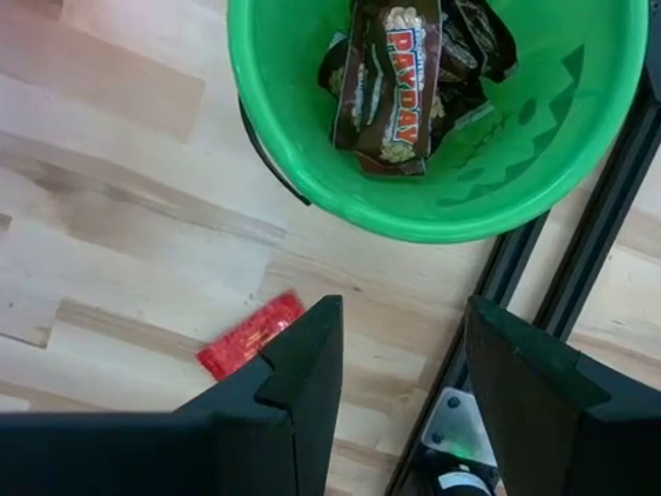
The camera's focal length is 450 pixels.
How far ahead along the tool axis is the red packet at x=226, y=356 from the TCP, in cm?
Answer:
18.1
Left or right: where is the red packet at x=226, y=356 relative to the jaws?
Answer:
left
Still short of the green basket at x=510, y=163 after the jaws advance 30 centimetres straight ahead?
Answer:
no
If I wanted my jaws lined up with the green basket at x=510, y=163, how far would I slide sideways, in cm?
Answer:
right 6.0
